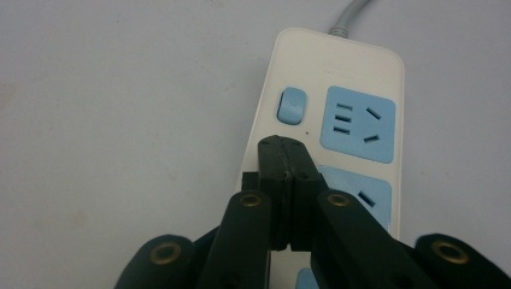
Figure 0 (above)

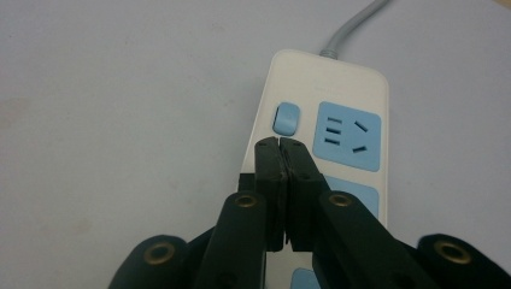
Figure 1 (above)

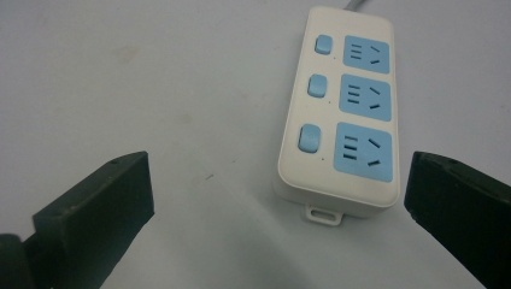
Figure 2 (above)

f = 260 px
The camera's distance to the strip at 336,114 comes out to 168 mm.
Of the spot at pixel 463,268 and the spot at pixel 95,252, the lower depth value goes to the spot at pixel 95,252.
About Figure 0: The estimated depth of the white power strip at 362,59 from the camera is 137 mm.
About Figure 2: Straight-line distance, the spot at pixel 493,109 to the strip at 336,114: 153 mm.
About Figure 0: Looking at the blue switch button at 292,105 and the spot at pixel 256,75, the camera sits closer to the blue switch button at 292,105.
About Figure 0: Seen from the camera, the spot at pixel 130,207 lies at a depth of 131 mm.
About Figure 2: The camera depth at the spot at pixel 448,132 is 202 mm.
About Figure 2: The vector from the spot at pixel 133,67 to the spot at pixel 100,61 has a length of 28 mm.
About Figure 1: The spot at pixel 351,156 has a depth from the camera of 128 mm.
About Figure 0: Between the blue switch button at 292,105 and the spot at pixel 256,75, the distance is 52 mm.
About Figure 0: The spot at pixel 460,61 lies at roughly 180 mm from the camera.
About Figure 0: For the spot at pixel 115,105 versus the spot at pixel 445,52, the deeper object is the spot at pixel 445,52.
